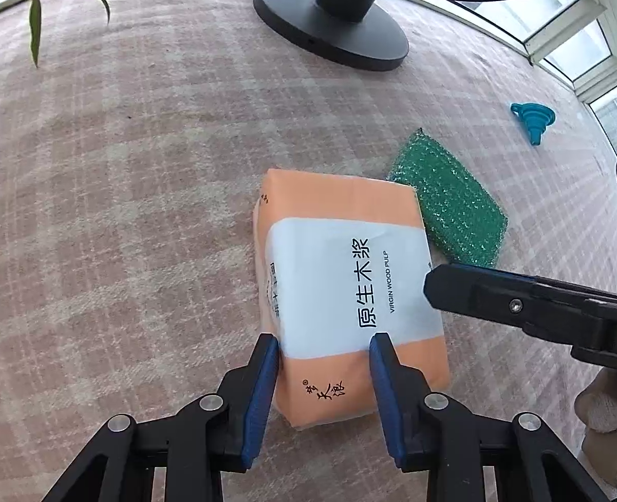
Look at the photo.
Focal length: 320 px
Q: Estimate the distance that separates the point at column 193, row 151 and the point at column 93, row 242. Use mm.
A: 75 mm
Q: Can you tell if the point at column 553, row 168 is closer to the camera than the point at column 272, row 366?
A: no
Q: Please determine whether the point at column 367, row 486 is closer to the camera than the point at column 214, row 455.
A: no
